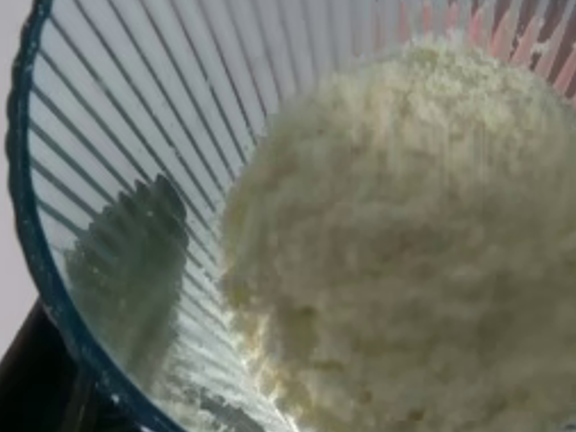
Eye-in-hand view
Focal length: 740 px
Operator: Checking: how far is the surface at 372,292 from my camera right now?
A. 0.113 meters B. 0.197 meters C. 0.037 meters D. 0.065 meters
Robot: A
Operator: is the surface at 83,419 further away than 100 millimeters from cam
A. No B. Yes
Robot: A
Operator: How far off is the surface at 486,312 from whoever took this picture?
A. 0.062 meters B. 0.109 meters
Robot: B
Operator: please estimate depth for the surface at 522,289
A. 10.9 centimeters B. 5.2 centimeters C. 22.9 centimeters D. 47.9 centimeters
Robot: A
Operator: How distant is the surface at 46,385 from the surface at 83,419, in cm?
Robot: 0.9 centimeters
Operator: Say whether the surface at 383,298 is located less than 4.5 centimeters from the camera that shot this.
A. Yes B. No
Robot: B
